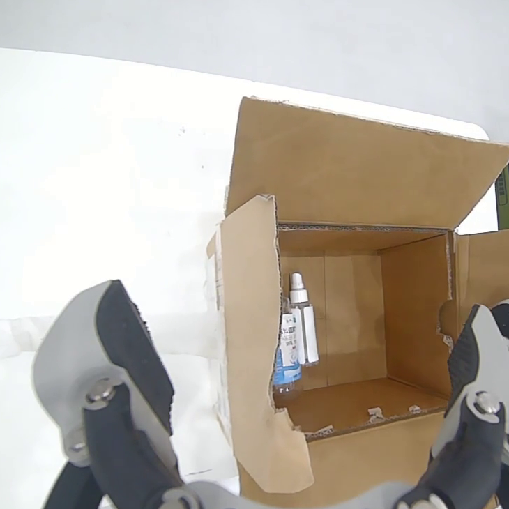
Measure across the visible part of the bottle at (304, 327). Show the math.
Physical span: about 13.8 cm
Edge pixels: (295, 273), (311, 365)
Span in pixels = sqrt((311 - 295)^2 + (365 - 273)^2) = 93 px
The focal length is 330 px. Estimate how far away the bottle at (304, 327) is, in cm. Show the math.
Depth = focal length * physical span / span in pixels = 330 * 13.8 / 93 = 49.0 cm
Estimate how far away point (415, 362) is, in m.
0.510
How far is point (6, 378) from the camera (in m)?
0.381
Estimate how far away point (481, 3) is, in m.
1.583
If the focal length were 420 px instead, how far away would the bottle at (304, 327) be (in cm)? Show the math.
Depth = focal length * physical span / span in pixels = 420 * 13.8 / 93 = 62.3 cm
